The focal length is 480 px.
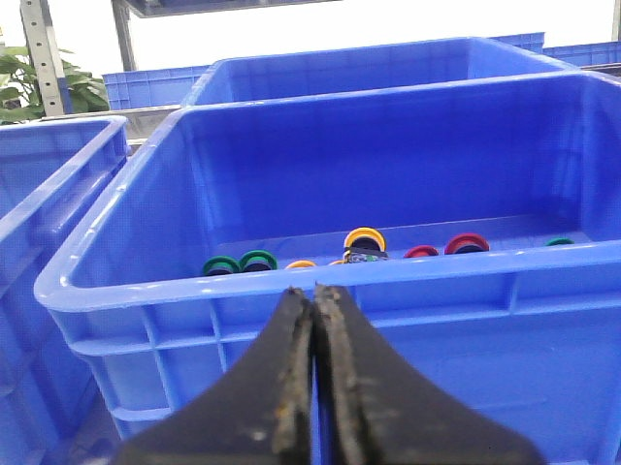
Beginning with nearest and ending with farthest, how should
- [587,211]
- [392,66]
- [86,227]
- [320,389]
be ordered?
[320,389] → [86,227] → [587,211] → [392,66]

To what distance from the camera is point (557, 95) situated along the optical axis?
486mm

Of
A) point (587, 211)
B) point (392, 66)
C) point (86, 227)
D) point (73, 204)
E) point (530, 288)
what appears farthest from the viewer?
point (392, 66)

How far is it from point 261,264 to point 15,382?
0.22 m

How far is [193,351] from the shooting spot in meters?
0.22

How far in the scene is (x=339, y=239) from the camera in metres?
0.53

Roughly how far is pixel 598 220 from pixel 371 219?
22.5cm

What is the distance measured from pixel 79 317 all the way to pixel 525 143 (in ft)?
1.50

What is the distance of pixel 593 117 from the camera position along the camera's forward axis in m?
0.47

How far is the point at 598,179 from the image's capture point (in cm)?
47.4

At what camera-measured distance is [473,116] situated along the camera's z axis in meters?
0.49

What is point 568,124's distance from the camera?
0.50m

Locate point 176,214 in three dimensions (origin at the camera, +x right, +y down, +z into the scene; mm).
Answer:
(-114, 2, 405)

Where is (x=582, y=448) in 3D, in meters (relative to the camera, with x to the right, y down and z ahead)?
(0.155, 0.135, 0.275)

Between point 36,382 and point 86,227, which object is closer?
point 86,227

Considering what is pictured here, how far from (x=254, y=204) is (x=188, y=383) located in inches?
11.87

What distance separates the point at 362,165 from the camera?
507 mm

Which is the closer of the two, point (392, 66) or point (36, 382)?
point (36, 382)

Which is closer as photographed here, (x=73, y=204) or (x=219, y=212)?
(x=73, y=204)

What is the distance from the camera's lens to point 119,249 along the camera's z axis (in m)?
0.28

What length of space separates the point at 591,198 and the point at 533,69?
18.2 centimetres

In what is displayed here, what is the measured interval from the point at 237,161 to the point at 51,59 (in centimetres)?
92.0

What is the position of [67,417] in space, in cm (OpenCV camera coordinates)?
(-15.5, 13.0, 30.8)
